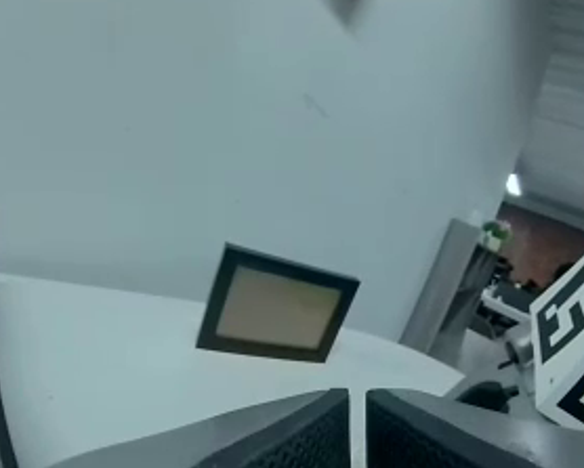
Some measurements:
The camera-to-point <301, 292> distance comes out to 33.2 centimeters.
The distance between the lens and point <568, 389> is 10.3 centimeters.
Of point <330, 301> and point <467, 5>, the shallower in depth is point <330, 301>.
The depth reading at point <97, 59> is 29.2 centimeters.
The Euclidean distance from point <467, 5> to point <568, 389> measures 100.5 centimeters.
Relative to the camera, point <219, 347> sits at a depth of 31.9 centimeters.
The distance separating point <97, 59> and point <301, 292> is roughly 32.6 centimeters.
